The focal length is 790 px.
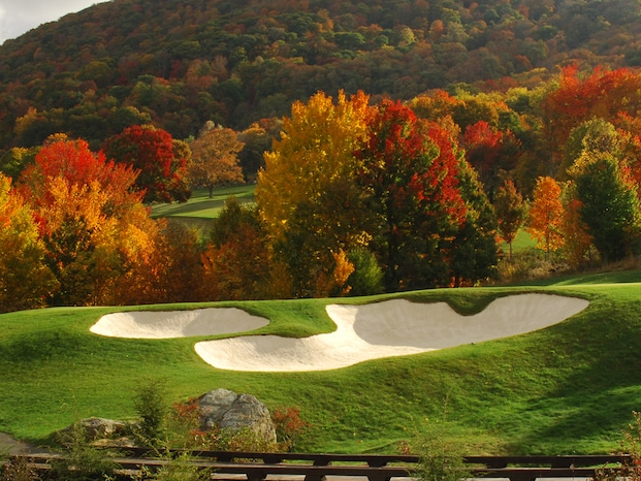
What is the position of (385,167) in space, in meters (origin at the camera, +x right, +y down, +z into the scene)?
(3.73, -4.15, 45.47)

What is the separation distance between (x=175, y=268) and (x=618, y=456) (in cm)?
3639

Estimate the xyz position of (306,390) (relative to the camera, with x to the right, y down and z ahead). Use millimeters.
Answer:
(-390, 4098, 21611)

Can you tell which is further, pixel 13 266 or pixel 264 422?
pixel 13 266

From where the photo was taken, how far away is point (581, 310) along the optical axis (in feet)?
84.4

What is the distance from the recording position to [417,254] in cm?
4365

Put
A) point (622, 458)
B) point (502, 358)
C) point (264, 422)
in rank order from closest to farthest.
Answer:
1. point (622, 458)
2. point (264, 422)
3. point (502, 358)

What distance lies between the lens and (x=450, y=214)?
45.6m

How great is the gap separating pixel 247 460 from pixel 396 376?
7.23m

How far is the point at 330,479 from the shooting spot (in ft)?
41.9

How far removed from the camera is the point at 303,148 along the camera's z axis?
43.7m

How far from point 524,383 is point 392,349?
5.46 meters

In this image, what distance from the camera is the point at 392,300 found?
2895 centimetres

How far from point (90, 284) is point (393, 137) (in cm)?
1827

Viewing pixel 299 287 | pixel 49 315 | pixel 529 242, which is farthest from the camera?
pixel 529 242

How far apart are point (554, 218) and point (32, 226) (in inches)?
1206

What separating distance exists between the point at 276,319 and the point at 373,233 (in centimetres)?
1575

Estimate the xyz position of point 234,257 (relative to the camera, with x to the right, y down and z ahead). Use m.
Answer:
(-4.71, 0.96, 44.62)

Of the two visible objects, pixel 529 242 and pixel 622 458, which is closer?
pixel 622 458

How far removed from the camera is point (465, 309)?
28049mm

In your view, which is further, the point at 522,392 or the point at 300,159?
the point at 300,159

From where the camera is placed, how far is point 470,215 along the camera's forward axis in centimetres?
4682

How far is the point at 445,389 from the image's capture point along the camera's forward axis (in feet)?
69.8
